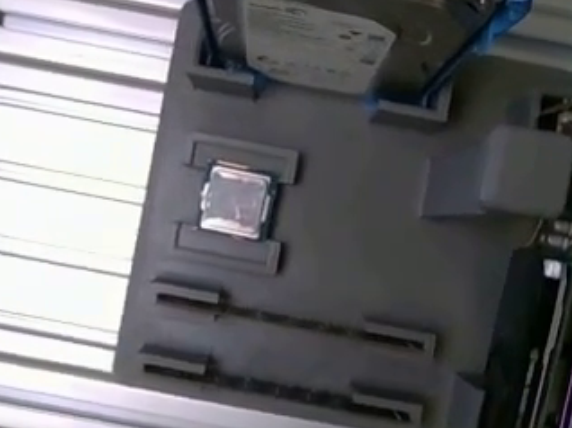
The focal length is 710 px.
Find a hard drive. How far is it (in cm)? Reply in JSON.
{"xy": [319, 33], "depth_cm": 27.5}
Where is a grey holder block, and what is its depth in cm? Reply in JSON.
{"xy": [348, 245], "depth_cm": 37.1}
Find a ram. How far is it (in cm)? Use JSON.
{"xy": [292, 321], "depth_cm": 37.0}
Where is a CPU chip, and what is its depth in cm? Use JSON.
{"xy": [236, 200], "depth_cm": 35.9}
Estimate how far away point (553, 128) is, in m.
0.327
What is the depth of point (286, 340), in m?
0.370
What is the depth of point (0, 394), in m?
0.377
